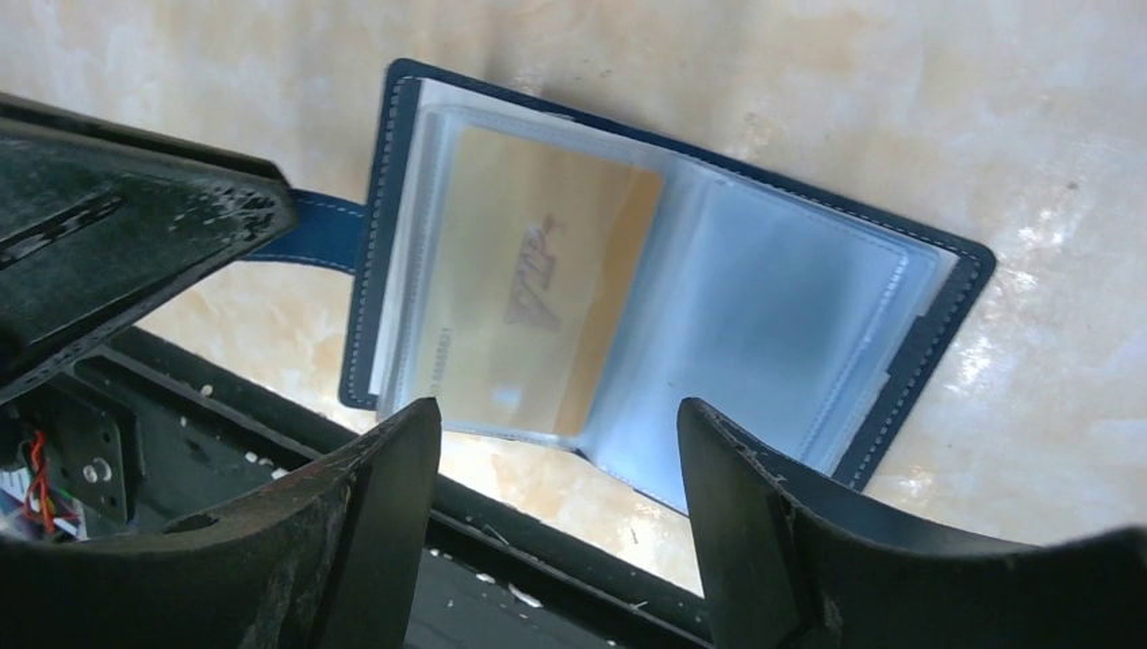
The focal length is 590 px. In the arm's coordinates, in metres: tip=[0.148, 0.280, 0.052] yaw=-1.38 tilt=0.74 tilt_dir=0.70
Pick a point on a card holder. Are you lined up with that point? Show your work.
Card holder: at (603, 276)
Where the gripper would land if lowered straight down: (599, 376)
Offset right in the image ≈ 0.002 m
Offset up in the image ≈ 0.031 m
Image right, in the arm's axes = (cos(yaw), sin(yaw)) = (cos(-1.38), sin(-1.38)) = (0.190, -0.982)
Image up, in the arm's axes = (-sin(yaw), cos(yaw)) = (0.982, 0.190)
Move = offset right × image right + offset up × image up = 0.002 × (0.190, -0.982) + 0.031 × (0.982, 0.190) = (0.031, 0.004) m
New position = tip + move = (0.148, 0.280) + (0.031, 0.004) = (0.179, 0.284) m
Distance to move = √(0.031² + 0.004²) = 0.031 m
Lined up (within 0.02 m)? 0.031 ≥ 0.02, so no
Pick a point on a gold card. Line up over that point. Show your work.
Gold card: at (547, 206)
Where the gripper would land if lowered straight down: (599, 376)
Offset right in the image ≈ -0.011 m
Offset up in the image ≈ 0.051 m
Image right, in the arm's axes = (cos(yaw), sin(yaw)) = (cos(-1.38), sin(-1.38)) = (0.190, -0.982)
Image up, in the arm's axes = (-sin(yaw), cos(yaw)) = (0.982, 0.190)
Move = offset right × image right + offset up × image up = -0.011 × (0.190, -0.982) + 0.051 × (0.982, 0.190) = (0.048, 0.020) m
New position = tip + move = (0.148, 0.280) + (0.048, 0.020) = (0.196, 0.300) m
Distance to move = √(0.048² + 0.020²) = 0.052 m
Lined up before the move (within 0.02 m)? 0.052 ≥ 0.02, so no
